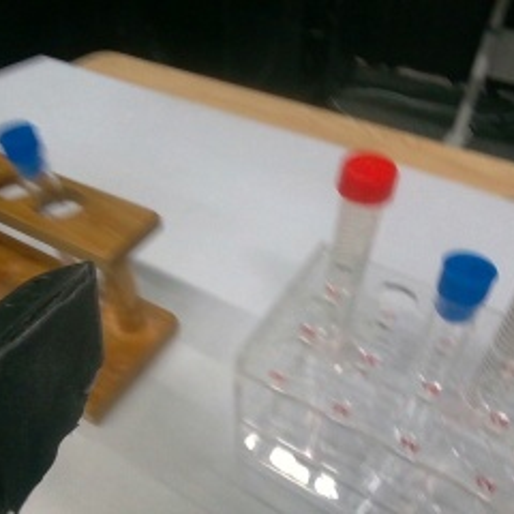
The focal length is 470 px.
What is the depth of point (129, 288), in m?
0.228
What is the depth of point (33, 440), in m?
0.066
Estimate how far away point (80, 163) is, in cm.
39.3
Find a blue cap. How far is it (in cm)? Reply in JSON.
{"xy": [467, 273], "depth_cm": 14.2}
